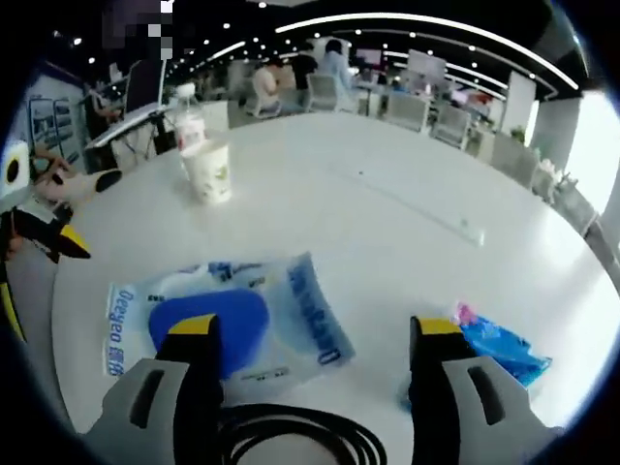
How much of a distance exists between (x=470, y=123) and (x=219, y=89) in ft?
17.018

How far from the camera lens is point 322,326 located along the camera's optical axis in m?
0.128

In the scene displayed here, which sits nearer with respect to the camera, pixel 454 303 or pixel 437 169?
pixel 454 303

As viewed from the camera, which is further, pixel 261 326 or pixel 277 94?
pixel 277 94

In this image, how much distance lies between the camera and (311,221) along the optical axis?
0.247 meters

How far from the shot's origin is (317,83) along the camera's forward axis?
1.959m

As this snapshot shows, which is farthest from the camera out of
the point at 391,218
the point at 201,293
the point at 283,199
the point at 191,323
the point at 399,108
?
the point at 399,108

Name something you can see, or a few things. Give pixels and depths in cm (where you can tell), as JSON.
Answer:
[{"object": "pouch", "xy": [218, 315]}, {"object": "cup", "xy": [208, 170], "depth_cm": 23.1}, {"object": "bottle", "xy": [187, 119], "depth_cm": 24.4}, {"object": "blue packet", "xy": [499, 352]}, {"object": "cable", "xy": [291, 440]}]

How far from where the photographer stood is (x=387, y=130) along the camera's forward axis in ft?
2.162

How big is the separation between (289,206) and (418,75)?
10.298ft

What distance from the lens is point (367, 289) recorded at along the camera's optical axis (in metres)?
0.177

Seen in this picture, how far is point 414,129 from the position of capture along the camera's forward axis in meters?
1.816

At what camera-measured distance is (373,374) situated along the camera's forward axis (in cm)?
11.8

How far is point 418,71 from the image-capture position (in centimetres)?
196.4

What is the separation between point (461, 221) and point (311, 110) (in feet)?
8.087

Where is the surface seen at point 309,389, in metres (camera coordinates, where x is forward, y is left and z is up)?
(0.110, 0.003, -0.111)

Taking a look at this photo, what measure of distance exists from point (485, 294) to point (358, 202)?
208 mm

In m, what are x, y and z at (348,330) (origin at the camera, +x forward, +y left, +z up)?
(0.147, -0.027, -0.080)
